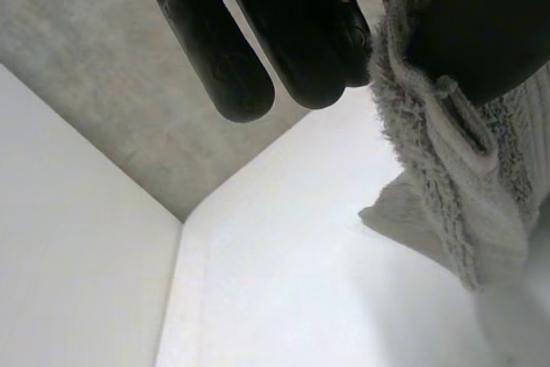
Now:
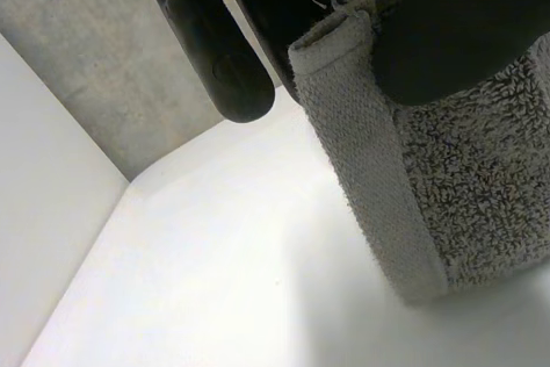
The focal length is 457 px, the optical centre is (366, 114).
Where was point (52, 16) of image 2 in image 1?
[102, 99]
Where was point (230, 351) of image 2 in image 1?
[310, 344]
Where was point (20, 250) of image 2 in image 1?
[127, 294]
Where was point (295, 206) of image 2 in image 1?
[332, 238]
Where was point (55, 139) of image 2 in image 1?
[123, 200]
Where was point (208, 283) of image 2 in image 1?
[281, 302]
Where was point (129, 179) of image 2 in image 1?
[182, 220]
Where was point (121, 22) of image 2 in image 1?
[157, 94]
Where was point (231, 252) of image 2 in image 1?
[292, 277]
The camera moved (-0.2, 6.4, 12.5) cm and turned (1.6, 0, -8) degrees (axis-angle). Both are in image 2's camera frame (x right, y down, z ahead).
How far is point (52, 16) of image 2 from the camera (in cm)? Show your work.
Same point in image 1: (102, 99)
Lens distortion: small
With the camera's turn undone = (102, 99) rotated by (-1.6, 0, 8) degrees = (106, 75)
Disparity in y = 75 − 16 = 59 px
Pixels from centre = 75 − 114 = -39 px
Depth = (focal length × move down − pixels from centre × move ahead) / disparity = (457 × 6.4 − (-39) × 12.5) / 59 = (2924.8 − (-487.5)) / 59 = 3412.3 / 59 = 57.8 cm
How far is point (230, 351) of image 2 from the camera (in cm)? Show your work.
Same point in image 1: (310, 344)
Lens distortion: small
With the camera's turn undone = (310, 344) rotated by (-1.6, 0, 8) degrees = (276, 350)
Disparity in x = 276 − 230 = 46 px
Pixels from centre = 276 − 366 = -90 px
Depth = (focal length × move right − pixels from centre × move ahead) / disparity = (457 × (-0.2) − (-90) × 12.5) / 46 = (-91.4 − (-1125)) / 46 = 1033.6 / 46 = 22.5 cm
